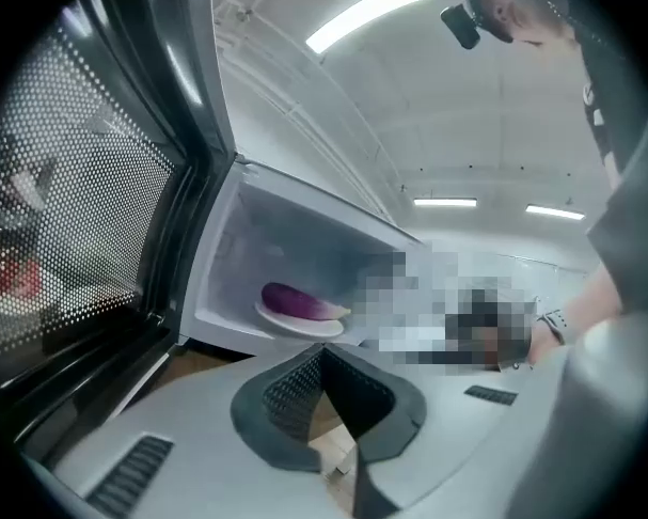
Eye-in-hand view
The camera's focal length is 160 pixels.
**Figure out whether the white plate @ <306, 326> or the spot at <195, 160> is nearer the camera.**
Going with the spot at <195, 160>.

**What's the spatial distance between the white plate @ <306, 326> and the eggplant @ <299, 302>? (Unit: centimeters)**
4.1 cm

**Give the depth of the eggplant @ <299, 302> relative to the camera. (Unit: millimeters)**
Looks like 253 mm.

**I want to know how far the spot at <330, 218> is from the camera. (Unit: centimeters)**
21.2 cm.

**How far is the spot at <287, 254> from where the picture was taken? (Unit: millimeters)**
Somewhere near 449 mm.

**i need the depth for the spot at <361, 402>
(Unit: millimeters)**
Somewhere near 63 mm.

